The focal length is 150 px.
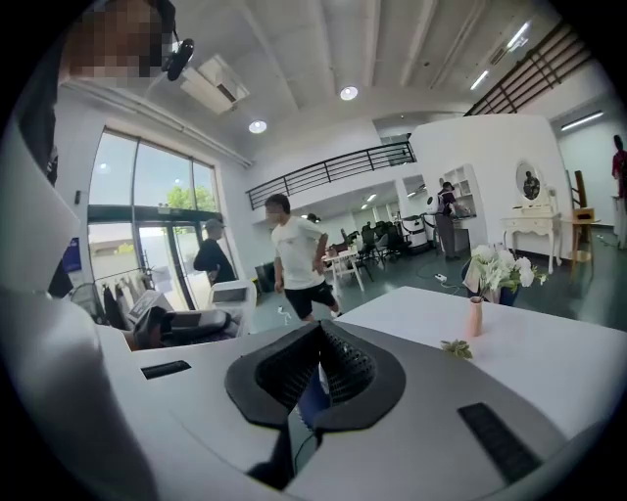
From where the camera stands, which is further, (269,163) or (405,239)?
(269,163)

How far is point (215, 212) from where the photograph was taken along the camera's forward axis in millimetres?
3732

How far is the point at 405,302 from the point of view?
67.8cm

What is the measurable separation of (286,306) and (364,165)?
4.56m

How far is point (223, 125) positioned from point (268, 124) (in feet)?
5.11

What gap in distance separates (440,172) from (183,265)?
6577mm

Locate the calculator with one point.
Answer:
[232,293]

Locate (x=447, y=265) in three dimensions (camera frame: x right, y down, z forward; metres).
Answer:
(2.434, 0.303, 2.301)

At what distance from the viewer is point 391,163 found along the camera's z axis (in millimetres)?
4134

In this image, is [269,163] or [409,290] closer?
[409,290]

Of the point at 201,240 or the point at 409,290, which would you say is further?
the point at 201,240

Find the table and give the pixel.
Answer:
[528,351]

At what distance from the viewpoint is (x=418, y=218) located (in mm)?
3424

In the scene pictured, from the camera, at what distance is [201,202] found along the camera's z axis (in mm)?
3416

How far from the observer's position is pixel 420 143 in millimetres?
3136

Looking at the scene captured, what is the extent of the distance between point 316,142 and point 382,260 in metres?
4.30

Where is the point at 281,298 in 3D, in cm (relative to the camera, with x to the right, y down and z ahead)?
(-87.5, 113.3, 325.0)

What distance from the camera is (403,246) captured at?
3.60 m

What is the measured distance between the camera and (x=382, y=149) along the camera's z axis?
4092mm
